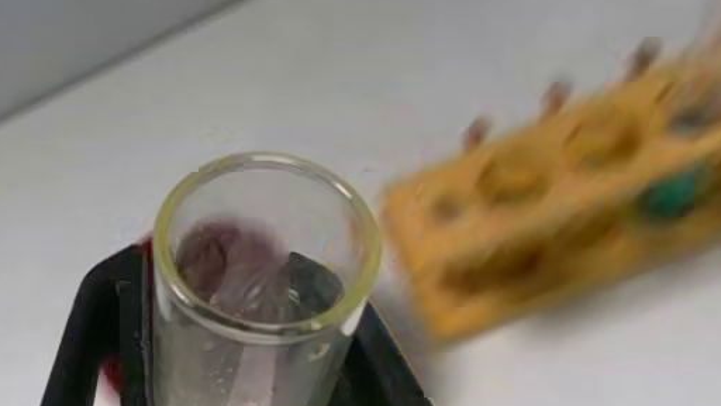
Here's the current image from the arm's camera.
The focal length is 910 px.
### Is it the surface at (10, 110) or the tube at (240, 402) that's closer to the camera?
tube at (240, 402)

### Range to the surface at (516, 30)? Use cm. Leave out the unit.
46.2

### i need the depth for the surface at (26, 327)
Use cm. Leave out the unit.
44.7

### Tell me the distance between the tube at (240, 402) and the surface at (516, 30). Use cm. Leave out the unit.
38.6

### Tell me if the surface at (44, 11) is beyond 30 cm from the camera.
Yes.

